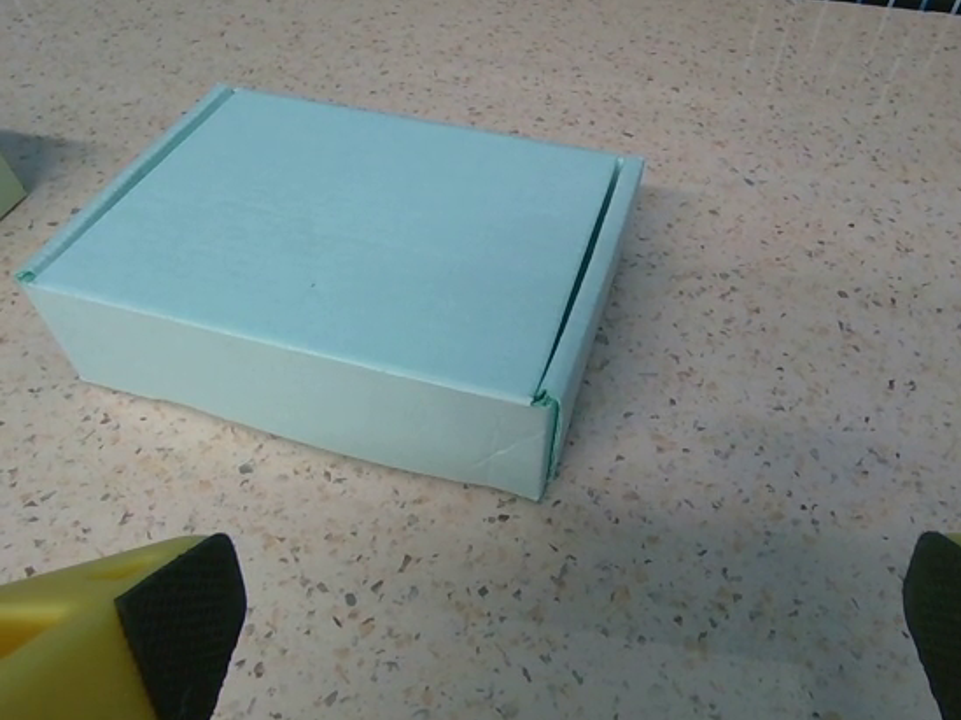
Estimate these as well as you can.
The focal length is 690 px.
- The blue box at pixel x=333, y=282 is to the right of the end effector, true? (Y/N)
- N.
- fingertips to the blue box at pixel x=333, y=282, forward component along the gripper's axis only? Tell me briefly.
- Approx. 10.0 cm.
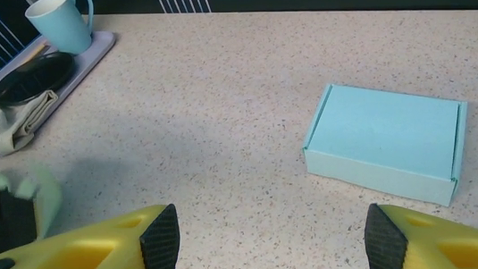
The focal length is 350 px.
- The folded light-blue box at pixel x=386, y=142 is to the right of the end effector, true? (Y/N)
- Y.
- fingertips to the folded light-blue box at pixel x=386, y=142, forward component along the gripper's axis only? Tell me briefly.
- Approx. 23.2 cm.
